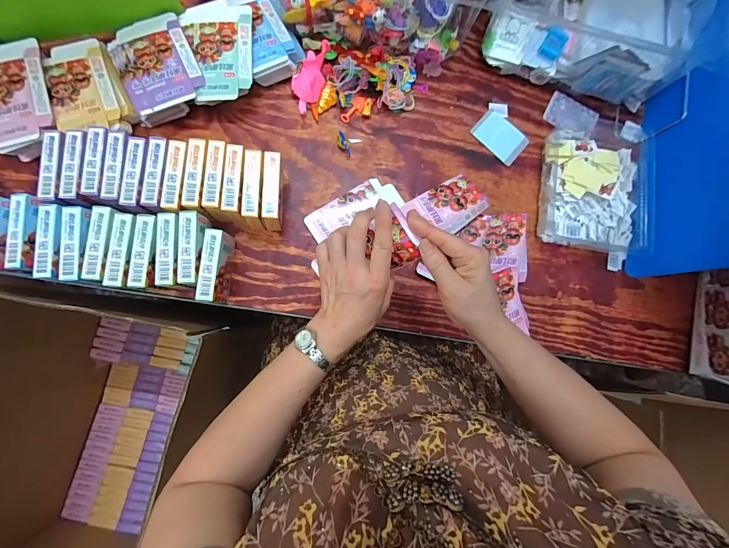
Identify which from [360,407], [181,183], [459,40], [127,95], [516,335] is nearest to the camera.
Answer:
[516,335]

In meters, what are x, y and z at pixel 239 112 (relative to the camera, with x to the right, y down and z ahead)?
(-0.195, -0.252, 0.509)

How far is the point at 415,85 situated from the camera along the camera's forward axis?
55.6cm

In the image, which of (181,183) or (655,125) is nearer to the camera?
(181,183)

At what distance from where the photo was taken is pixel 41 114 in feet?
1.464

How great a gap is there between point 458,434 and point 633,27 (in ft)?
2.374

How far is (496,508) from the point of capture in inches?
8.06

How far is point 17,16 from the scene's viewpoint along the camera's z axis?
1.962 ft

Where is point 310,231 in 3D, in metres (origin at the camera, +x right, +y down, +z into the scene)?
(-0.082, -0.064, 0.494)

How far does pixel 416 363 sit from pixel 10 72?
67.8 cm

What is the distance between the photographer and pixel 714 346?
49.8 centimetres

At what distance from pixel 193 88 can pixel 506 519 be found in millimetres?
595

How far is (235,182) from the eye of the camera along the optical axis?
432 millimetres

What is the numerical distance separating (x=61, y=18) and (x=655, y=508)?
1131 mm

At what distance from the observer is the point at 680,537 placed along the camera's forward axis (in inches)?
8.10

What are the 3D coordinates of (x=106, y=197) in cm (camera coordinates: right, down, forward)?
(-32.5, -9.6, 41.1)

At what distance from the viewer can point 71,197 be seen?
40.7 cm

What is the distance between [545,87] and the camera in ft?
1.920

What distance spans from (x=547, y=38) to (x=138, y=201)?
0.672 metres

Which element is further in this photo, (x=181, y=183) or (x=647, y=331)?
(x=647, y=331)

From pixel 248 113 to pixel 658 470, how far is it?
26.06 inches

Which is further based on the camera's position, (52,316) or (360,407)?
(52,316)

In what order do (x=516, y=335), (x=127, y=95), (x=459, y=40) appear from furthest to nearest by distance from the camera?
(x=459, y=40), (x=127, y=95), (x=516, y=335)
